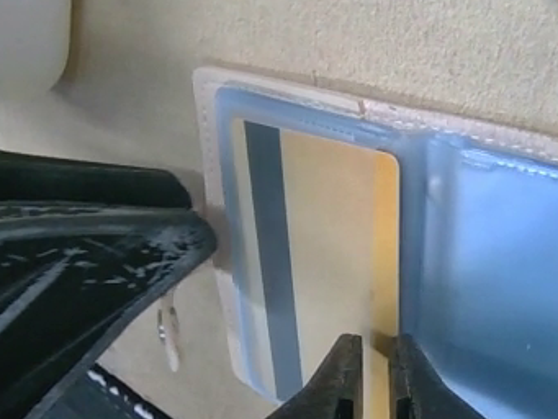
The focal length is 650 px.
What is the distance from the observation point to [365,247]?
6.12 inches

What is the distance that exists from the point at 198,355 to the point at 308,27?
137 millimetres

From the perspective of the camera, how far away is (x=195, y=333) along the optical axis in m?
0.237

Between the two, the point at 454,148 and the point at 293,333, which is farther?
the point at 293,333

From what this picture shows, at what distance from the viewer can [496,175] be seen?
126 millimetres

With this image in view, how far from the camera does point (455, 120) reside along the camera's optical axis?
131mm

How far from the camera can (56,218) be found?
14.7cm

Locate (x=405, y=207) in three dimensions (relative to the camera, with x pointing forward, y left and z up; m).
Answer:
(0.144, -0.029, 0.001)

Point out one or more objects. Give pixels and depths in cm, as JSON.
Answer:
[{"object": "gold card", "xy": [329, 229], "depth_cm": 16.3}]

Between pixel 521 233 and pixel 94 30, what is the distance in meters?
0.150

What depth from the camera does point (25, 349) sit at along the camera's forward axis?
0.154 m

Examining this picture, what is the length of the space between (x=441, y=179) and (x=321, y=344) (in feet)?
0.222

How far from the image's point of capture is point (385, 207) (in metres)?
0.147

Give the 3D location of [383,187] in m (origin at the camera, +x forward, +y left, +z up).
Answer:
(0.146, -0.024, 0.005)

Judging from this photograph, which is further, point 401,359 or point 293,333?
point 293,333

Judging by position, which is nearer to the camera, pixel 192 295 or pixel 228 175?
pixel 228 175

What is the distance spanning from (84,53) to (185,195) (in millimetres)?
68

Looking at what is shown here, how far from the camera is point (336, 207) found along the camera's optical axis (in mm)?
159
